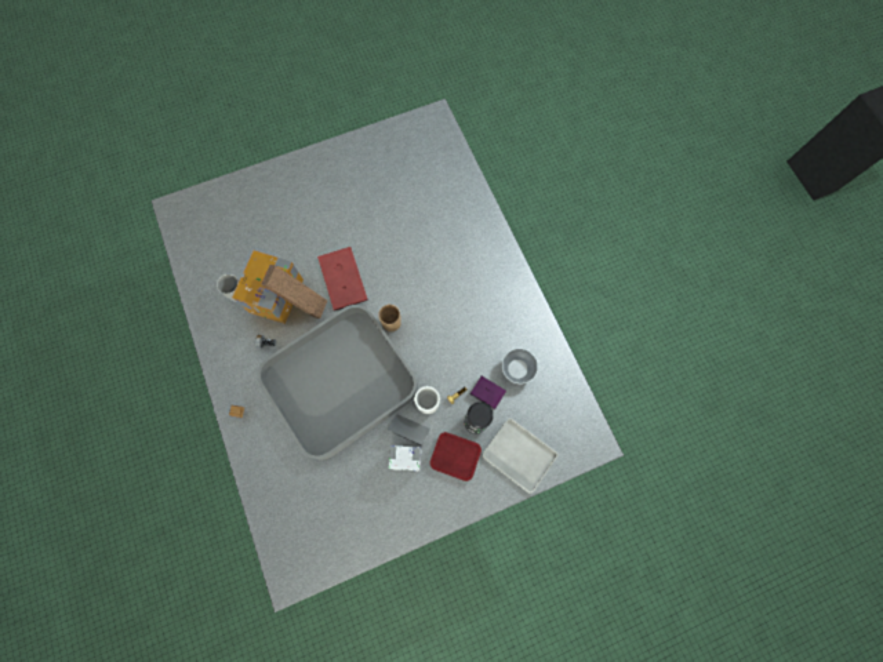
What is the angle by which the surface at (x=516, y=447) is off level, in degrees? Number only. 0
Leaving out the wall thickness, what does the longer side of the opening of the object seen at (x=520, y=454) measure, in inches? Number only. 5.0
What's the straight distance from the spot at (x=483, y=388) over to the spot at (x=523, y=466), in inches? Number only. 7.5
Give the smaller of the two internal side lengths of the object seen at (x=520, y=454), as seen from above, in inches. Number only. 3.9
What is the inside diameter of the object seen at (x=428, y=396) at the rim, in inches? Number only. 1.8
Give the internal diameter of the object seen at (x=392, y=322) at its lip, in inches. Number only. 1.8
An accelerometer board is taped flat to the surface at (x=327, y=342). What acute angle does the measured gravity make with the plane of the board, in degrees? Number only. 90
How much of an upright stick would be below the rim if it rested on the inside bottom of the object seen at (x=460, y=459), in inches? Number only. 0.5
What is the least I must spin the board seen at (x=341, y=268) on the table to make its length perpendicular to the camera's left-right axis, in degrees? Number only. 21
